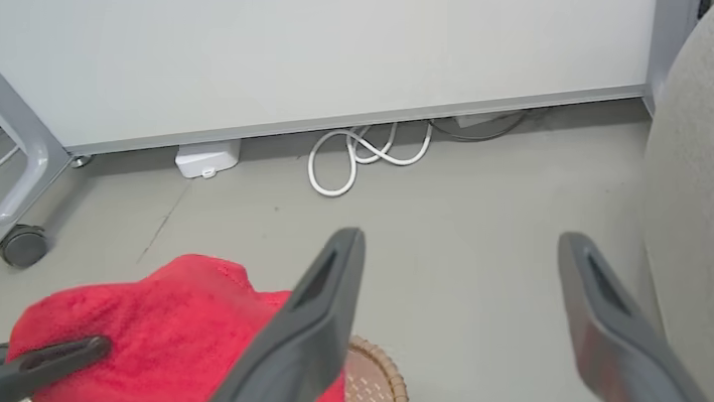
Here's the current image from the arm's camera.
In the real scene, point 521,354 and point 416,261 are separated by 18.5 cm, point to point.
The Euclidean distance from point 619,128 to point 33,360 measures 72.6 cm.
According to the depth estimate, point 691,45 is 32.3 cm from the camera.
